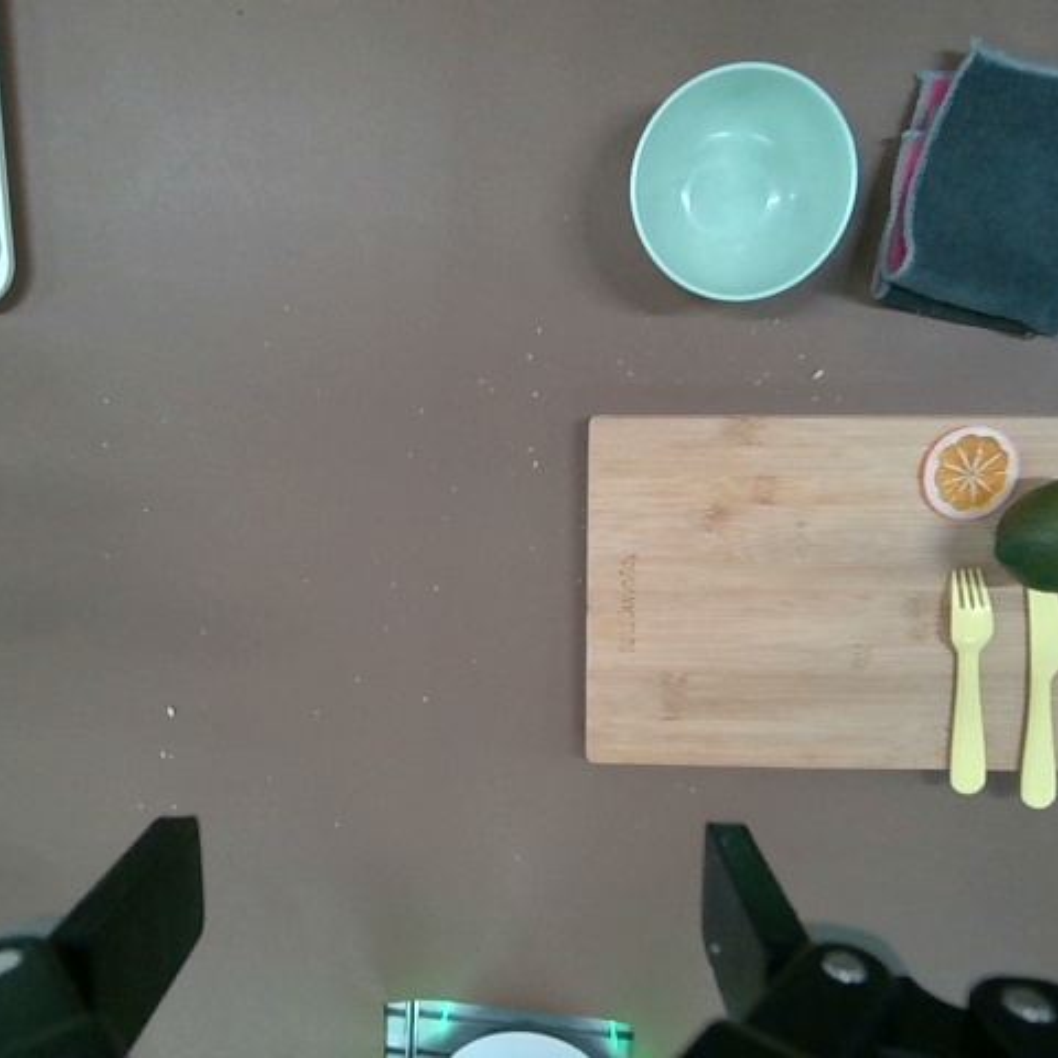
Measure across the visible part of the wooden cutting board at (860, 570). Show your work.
Actual size: about 23.7 cm
Endpoints: (860, 417), (860, 768)
Apparent size = 768 - 417 = 351 px
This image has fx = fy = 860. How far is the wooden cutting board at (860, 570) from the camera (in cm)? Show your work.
Depth = focal length * actual size / apparent size = 860 * 23.7 / 351 = 58.1 cm
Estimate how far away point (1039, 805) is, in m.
0.563
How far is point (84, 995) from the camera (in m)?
0.111
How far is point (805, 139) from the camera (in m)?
0.461
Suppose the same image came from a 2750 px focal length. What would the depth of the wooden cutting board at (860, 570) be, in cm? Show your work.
Depth = focal length * actual size / apparent size = 2750 * 23.7 / 351 = 185.7 cm
